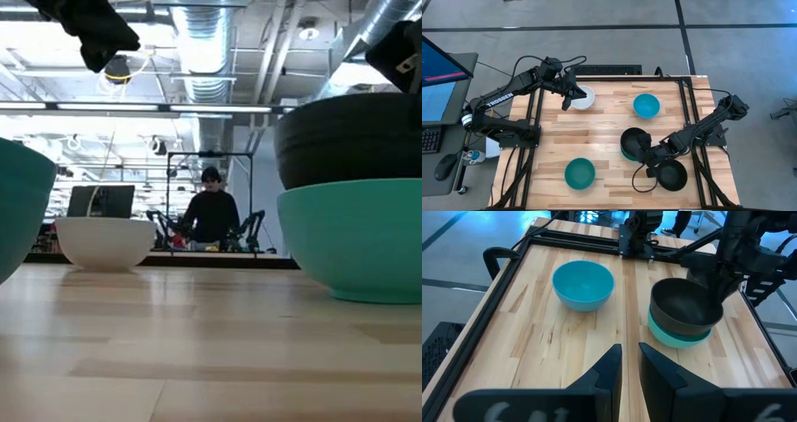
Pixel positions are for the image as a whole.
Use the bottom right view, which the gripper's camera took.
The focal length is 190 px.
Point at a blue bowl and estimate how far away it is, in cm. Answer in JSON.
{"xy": [583, 285], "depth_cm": 52.7}
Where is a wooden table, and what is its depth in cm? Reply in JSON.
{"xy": [539, 351], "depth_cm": 41.2}
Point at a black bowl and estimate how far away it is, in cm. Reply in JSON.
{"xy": [686, 303], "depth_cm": 45.9}
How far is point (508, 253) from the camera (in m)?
0.541
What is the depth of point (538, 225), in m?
0.707
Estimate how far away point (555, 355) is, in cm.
41.2
